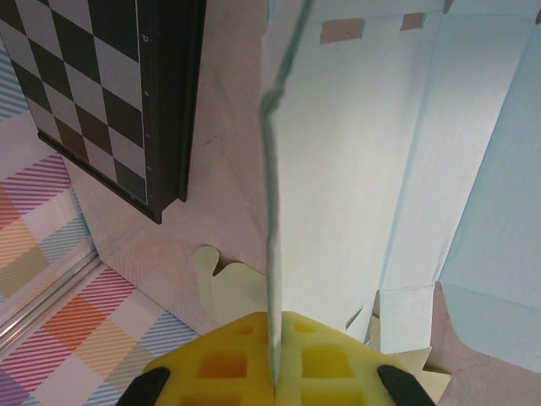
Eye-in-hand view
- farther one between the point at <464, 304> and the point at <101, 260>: The point at <101, 260>.
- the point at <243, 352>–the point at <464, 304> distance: 176 mm.
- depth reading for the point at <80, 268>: 740 mm.
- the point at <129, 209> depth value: 474 mm.
